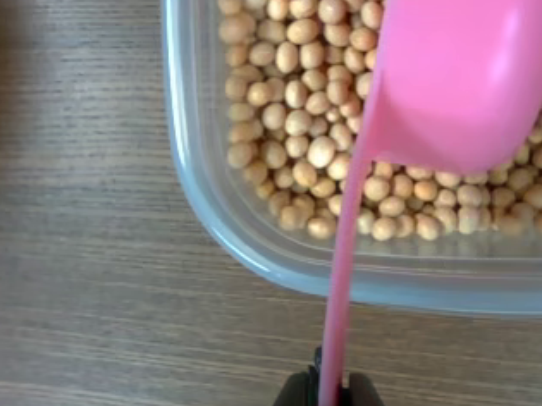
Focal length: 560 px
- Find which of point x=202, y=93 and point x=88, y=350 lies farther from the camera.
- point x=88, y=350
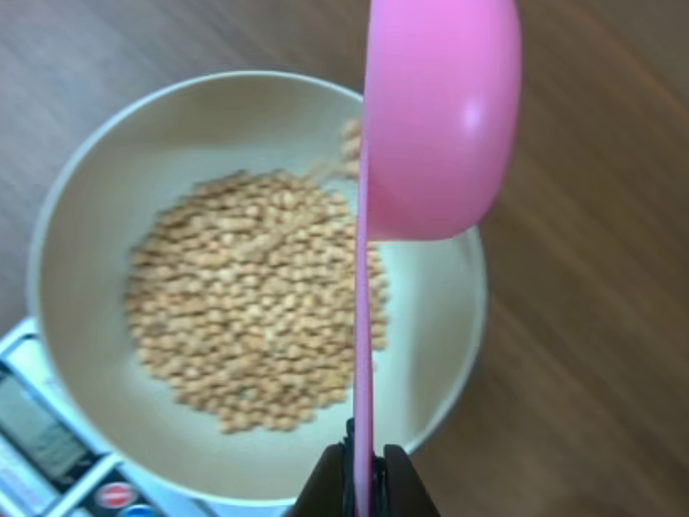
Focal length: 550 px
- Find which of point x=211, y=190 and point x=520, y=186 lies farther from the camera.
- point x=520, y=186
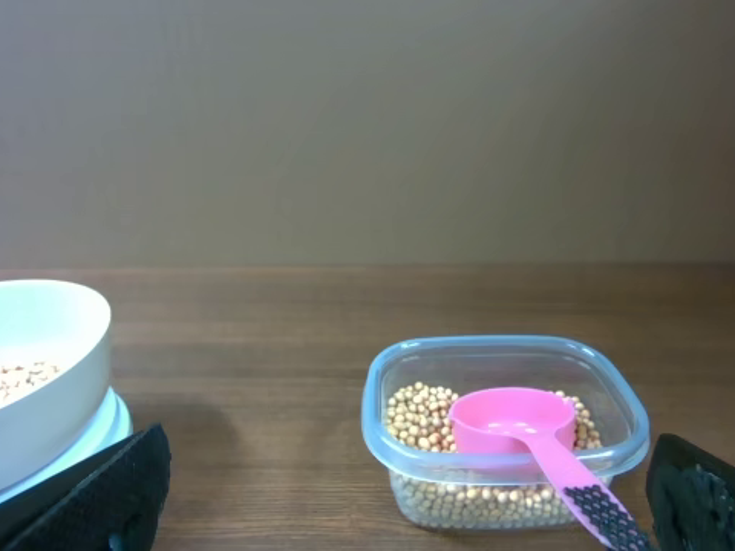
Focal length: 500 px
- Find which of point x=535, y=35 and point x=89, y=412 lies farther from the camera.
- point x=535, y=35
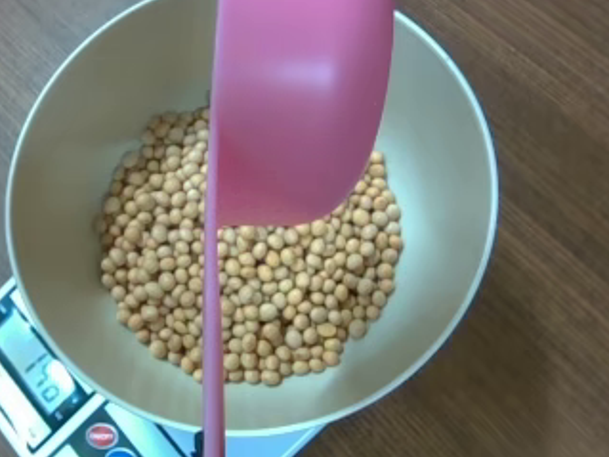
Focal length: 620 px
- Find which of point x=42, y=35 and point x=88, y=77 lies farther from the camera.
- point x=42, y=35
